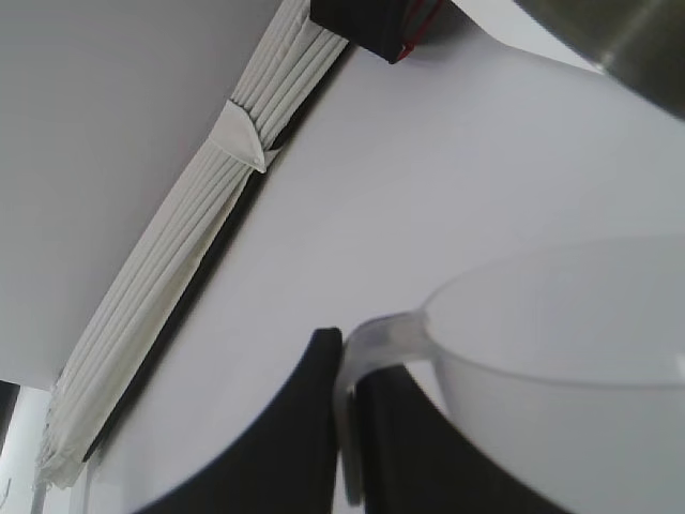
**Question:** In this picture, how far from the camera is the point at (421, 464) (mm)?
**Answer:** 72 millimeters

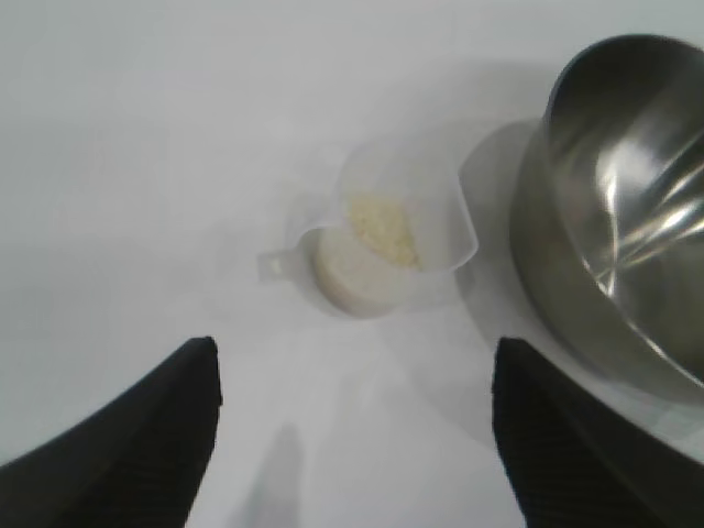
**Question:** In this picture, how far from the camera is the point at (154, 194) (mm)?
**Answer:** 309 millimeters

